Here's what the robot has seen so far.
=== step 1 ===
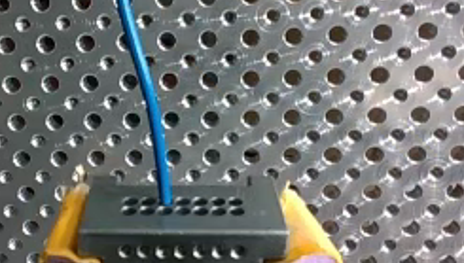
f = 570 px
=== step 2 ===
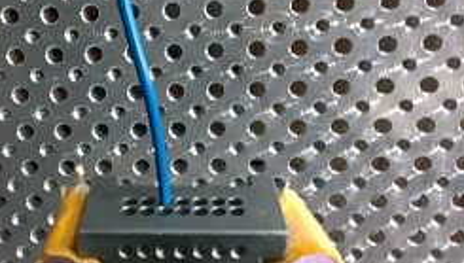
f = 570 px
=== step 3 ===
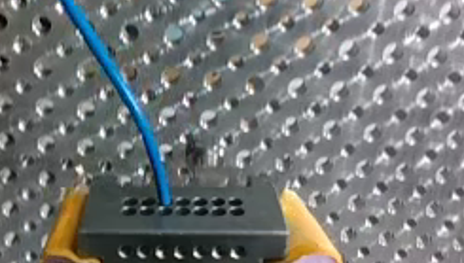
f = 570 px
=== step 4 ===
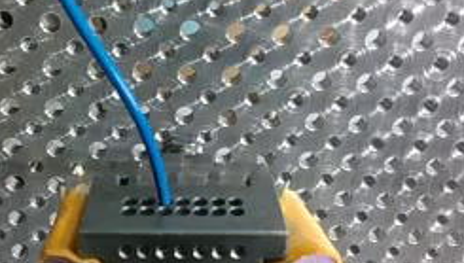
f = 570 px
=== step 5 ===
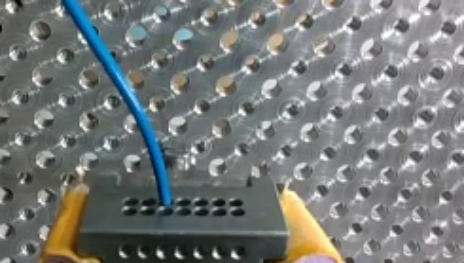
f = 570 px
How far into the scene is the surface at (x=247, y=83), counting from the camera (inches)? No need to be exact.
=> roughly 10 inches
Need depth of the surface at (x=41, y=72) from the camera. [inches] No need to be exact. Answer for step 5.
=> roughly 10 inches
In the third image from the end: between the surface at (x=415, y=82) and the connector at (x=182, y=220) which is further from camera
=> the surface at (x=415, y=82)
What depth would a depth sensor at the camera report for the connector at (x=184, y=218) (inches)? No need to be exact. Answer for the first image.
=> roughly 4 inches
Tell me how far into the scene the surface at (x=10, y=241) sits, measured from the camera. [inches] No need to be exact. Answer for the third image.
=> roughly 12 inches
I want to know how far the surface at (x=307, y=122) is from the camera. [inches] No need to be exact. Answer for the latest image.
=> roughly 10 inches
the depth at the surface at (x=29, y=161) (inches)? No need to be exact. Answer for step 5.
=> roughly 10 inches
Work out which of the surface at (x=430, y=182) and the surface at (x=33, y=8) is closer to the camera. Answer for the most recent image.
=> the surface at (x=33, y=8)
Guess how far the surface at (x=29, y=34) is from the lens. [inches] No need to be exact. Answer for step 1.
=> roughly 11 inches
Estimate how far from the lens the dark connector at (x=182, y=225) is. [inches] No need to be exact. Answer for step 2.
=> roughly 4 inches
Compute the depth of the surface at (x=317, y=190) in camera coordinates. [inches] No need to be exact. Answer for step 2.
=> roughly 12 inches
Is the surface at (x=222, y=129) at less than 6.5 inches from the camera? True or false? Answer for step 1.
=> false
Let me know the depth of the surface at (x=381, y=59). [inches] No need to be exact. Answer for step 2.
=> roughly 11 inches
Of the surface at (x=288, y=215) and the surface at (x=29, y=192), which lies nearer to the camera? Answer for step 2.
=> the surface at (x=288, y=215)
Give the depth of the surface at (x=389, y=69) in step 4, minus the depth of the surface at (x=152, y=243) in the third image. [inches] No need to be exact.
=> 6 inches
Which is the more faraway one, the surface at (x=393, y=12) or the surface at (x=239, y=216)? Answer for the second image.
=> the surface at (x=393, y=12)
